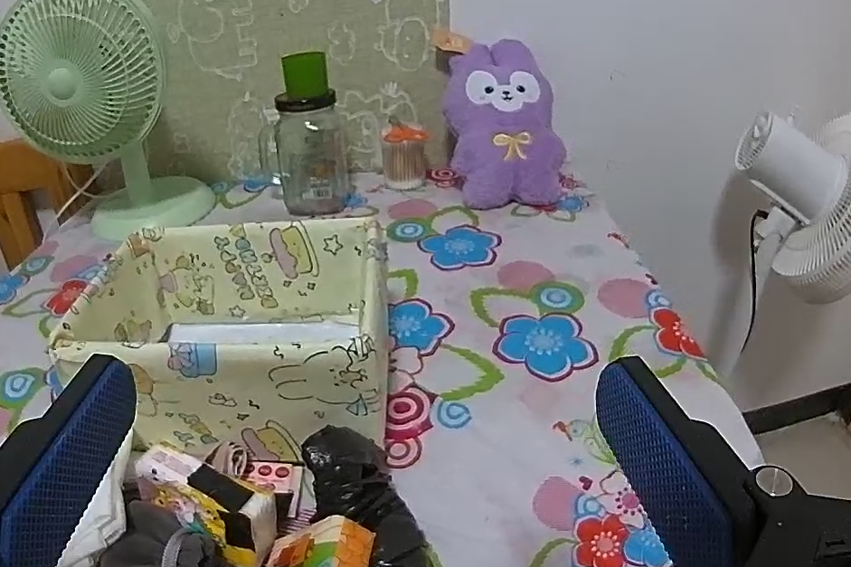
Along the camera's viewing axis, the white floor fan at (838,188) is 54.1 cm out.
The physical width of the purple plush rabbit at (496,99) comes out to 11.8 cm.
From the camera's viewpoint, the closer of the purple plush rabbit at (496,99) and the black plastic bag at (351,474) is the black plastic bag.
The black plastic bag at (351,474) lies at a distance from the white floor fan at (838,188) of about 71.2 cm.
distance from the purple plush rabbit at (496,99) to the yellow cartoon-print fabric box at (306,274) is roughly 34.3 cm
